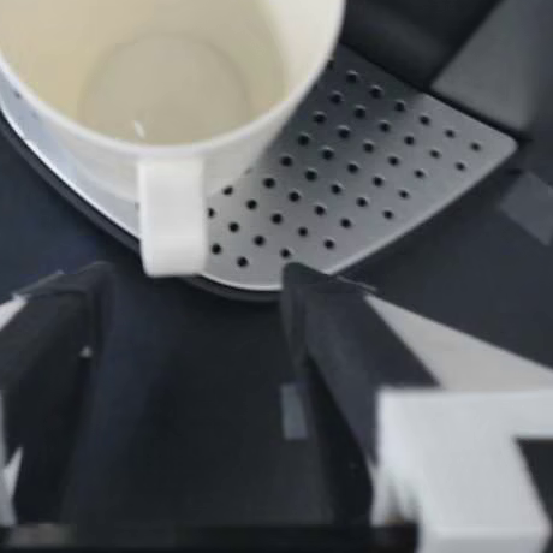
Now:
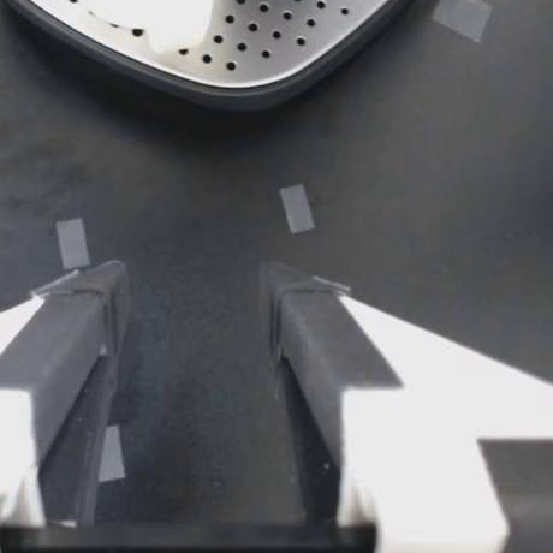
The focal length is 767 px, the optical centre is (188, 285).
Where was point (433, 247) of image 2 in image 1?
hidden
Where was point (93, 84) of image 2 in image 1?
[94, 229]
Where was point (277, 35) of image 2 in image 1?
[303, 232]
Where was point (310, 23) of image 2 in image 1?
[345, 223]
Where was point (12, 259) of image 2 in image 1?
out of view
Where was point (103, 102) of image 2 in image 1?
[102, 252]
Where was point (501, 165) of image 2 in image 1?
hidden
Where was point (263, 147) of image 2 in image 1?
[272, 333]
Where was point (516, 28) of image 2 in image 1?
out of view
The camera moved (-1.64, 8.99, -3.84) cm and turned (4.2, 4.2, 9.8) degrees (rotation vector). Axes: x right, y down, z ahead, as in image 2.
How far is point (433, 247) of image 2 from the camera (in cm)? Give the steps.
Match in image 1: hidden, so can't triangulate
Estimated depth ≈ 30.5 cm
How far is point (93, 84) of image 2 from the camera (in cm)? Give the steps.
Match in image 1: (94, 229)
Lens distortion: small
With the camera's turn undone = (94, 229) rotated by (-4.2, -4.2, -9.8) degrees = (33, 307)
Shift in y = 307 − 84 = 223 px
Pixels from centre = 307 − 285 = 22 px
Depth = (focal length × move down − pixels from centre × move ahead) / shift = (767 × 8.99 − 22 × (-3.84)) / 223 = (6895.33 − (-84.48)) / 223 = 6979.81 / 223 = 31.3 cm
